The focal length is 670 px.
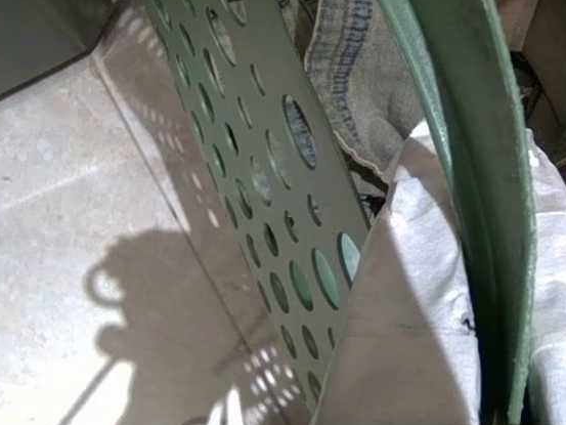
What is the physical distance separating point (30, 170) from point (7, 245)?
0.074 metres

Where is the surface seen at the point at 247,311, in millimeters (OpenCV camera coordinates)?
(-31, 98, 695)

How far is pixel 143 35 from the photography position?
729mm

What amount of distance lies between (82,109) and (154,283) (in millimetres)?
192

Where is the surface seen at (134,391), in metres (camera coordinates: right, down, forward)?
(-0.131, 0.164, 0.667)

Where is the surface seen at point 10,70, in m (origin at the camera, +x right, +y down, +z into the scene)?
(-0.250, -0.136, 0.686)

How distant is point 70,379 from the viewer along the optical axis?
66.3 centimetres

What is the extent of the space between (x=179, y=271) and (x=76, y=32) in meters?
0.254

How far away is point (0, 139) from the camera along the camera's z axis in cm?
70.7

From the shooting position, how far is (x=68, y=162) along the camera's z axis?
0.710 m

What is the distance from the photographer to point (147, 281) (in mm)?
692

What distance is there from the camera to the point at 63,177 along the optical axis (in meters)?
0.706

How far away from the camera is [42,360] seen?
0.663 m

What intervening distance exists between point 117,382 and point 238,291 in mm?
135

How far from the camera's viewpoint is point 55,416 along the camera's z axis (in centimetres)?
65.4

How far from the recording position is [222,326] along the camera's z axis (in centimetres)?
69.4
